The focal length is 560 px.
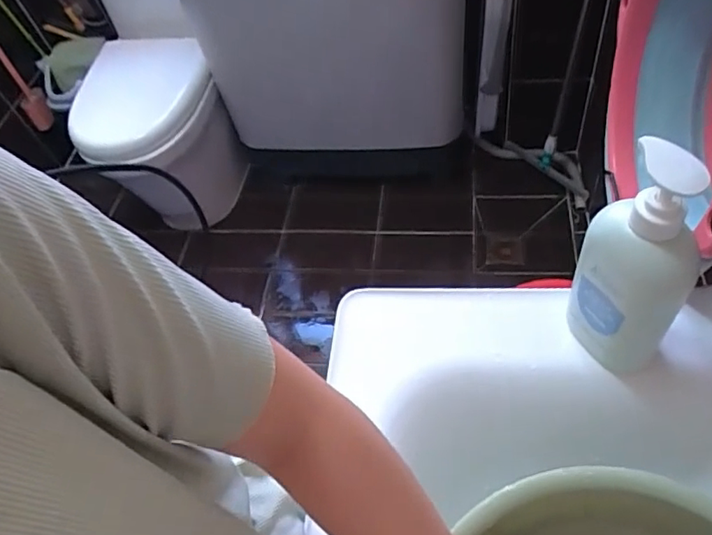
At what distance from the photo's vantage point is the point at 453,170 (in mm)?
1807

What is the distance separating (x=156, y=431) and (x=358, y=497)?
133 mm

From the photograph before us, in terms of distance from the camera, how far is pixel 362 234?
70.60 inches

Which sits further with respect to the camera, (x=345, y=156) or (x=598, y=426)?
(x=345, y=156)

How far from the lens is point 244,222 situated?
192.6cm

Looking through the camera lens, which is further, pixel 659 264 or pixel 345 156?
pixel 345 156

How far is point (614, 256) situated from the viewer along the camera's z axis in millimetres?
406

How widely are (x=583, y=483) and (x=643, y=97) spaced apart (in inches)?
20.96

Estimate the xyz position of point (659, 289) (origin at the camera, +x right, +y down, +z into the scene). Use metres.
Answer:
(0.228, 0.017, 0.391)

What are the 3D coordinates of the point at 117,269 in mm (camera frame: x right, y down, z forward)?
(-94, 1, 236)

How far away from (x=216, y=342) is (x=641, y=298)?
0.313 meters

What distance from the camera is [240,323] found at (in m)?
0.302

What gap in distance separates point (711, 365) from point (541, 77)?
1.340 meters

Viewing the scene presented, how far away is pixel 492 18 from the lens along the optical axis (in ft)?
5.179

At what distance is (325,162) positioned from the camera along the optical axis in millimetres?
1854

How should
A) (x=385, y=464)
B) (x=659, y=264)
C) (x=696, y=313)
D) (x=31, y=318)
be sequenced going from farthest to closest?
(x=696, y=313)
(x=659, y=264)
(x=385, y=464)
(x=31, y=318)

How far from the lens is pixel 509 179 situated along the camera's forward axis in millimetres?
1831

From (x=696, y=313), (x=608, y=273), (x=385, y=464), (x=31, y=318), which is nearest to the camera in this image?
(x=31, y=318)

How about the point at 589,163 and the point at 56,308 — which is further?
the point at 589,163

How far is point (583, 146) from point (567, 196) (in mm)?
217

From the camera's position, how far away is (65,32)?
2079 mm

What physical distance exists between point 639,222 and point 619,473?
0.182 metres

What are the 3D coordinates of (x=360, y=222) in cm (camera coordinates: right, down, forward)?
(2.1, -14.6, 179.4)
